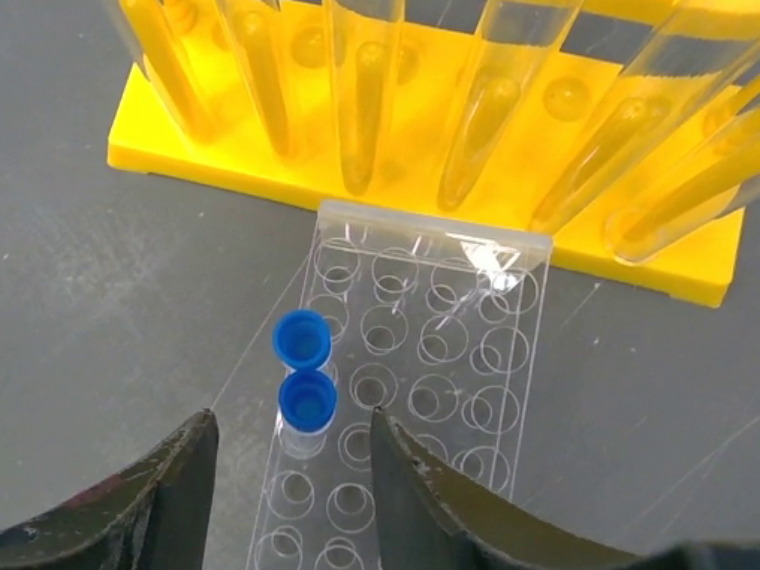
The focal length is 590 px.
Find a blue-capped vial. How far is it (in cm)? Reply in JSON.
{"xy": [305, 394], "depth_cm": 13.0}
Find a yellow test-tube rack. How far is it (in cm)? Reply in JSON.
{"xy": [332, 81], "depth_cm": 16.2}
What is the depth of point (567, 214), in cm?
18.2
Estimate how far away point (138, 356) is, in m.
0.223
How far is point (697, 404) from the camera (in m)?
0.207
